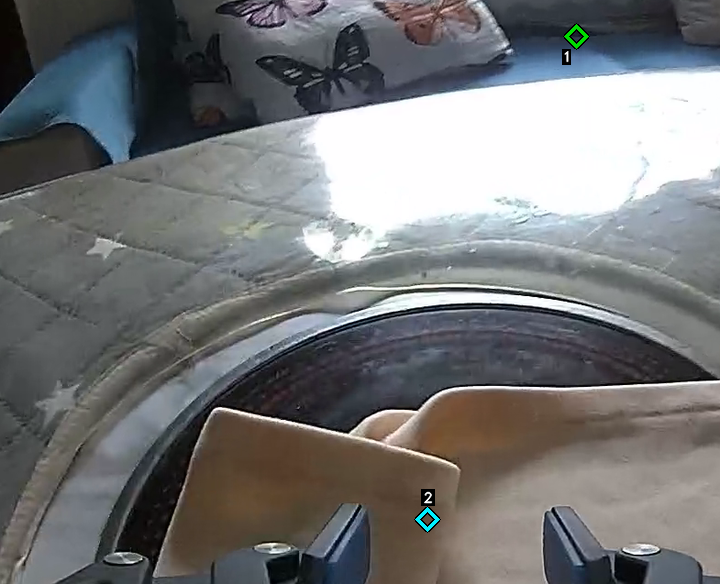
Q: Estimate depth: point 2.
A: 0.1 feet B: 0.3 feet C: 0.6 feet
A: C
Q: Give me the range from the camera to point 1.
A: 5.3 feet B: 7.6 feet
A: A
